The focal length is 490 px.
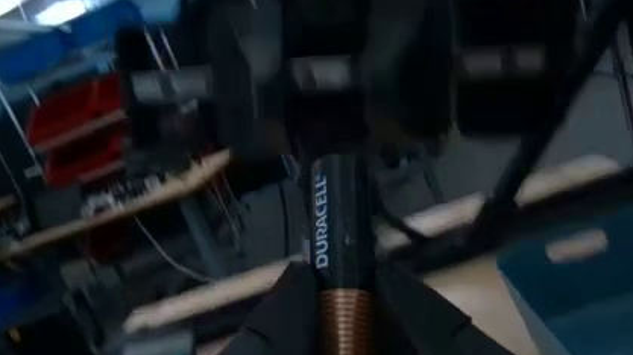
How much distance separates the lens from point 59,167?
334.8 cm

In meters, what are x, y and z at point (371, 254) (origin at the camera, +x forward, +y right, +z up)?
(0.105, 0.011, -0.016)

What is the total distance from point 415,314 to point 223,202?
337.0 cm

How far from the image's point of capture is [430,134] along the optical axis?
18.3 cm

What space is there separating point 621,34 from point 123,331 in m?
0.71

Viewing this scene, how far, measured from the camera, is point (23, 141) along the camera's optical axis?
357.6cm

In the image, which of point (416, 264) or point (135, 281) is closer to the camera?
point (416, 264)

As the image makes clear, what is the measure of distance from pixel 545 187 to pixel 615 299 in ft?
0.81

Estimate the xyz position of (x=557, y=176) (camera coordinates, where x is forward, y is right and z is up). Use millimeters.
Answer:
(684, 323, 0)

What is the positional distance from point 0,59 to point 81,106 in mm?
619

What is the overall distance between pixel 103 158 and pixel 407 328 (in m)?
3.58

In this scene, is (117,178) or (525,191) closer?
(525,191)

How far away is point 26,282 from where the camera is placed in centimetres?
278.8

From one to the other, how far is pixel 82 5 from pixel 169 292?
2296 mm

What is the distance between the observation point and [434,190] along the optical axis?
3.01 meters

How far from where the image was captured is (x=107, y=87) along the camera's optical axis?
11.075 feet

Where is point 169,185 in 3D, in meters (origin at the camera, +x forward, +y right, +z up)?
(2.561, -0.784, -0.046)

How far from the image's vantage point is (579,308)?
16.53 inches

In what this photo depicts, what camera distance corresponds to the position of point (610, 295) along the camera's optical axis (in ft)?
1.37

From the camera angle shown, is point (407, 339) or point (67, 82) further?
point (67, 82)

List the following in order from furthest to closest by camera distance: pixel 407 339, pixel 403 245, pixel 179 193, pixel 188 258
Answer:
pixel 188 258 > pixel 179 193 > pixel 403 245 > pixel 407 339

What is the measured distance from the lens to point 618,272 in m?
0.41

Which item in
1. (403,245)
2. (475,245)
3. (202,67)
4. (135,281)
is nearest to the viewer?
(202,67)
